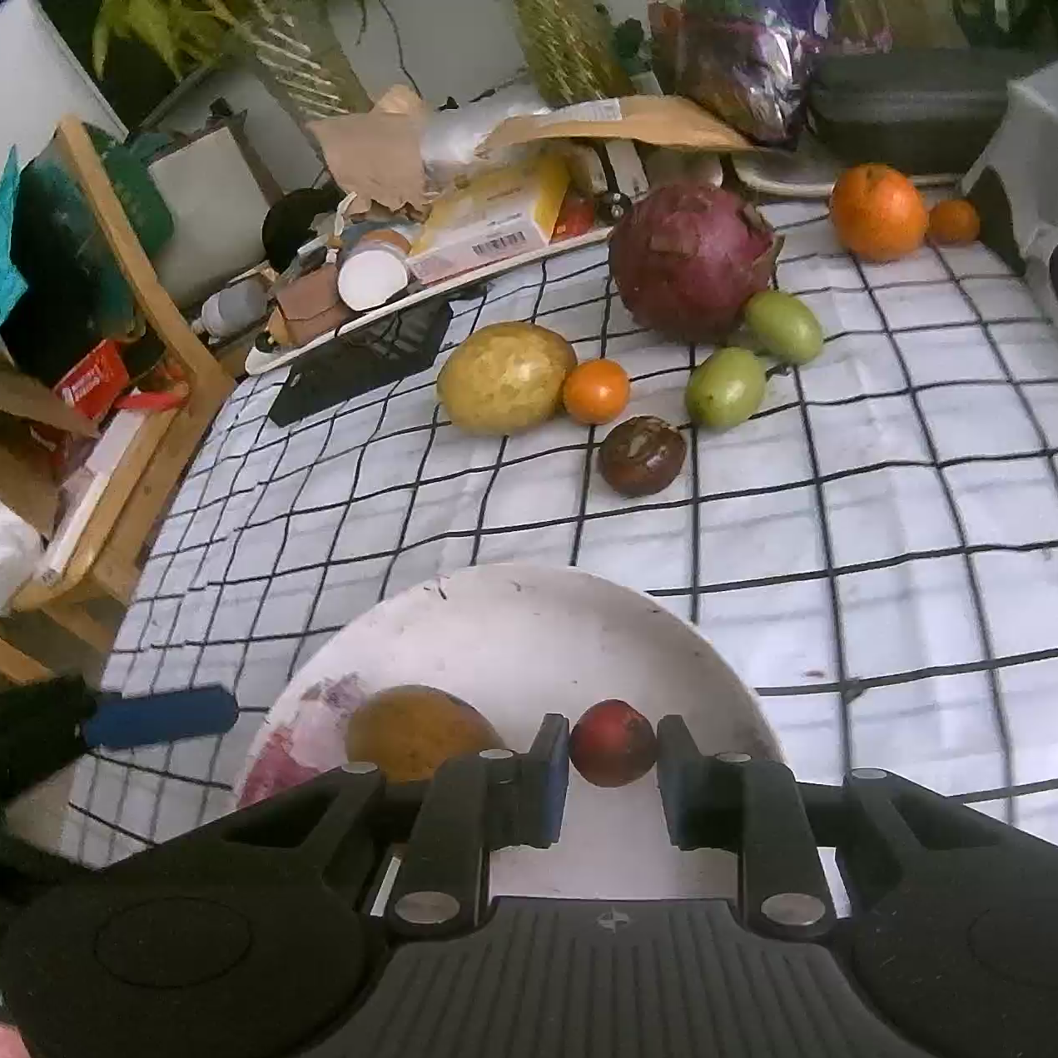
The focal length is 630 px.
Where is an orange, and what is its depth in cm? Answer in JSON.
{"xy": [879, 213], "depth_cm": 24.6}
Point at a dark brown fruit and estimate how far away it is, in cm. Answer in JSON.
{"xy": [642, 456], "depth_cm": 23.4}
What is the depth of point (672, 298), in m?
0.25
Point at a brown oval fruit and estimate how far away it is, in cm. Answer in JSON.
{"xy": [421, 733], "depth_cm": 17.0}
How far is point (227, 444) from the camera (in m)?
0.42
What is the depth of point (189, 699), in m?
0.18
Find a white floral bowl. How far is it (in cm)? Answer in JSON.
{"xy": [504, 633], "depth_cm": 21.1}
